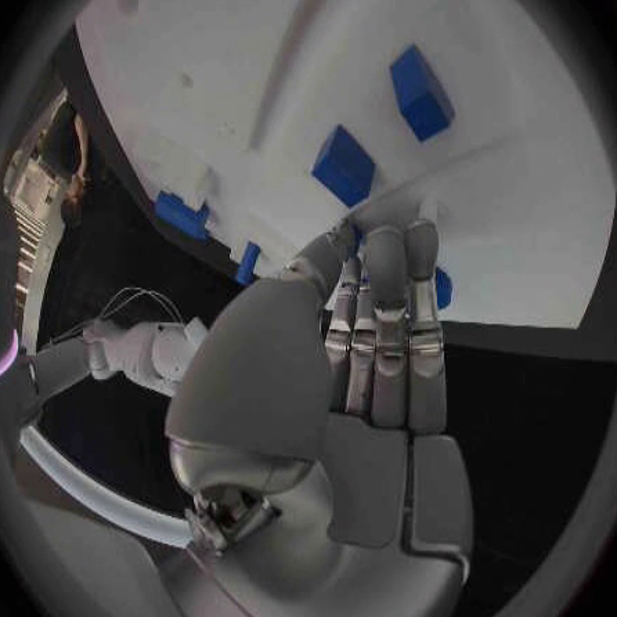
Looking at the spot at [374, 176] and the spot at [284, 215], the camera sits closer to the spot at [374, 176].
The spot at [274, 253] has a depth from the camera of 7.9 inches.
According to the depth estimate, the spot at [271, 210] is 5.8 inches from the camera.
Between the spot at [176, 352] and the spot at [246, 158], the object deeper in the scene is the spot at [176, 352].
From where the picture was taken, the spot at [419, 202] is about 3.1 inches away.
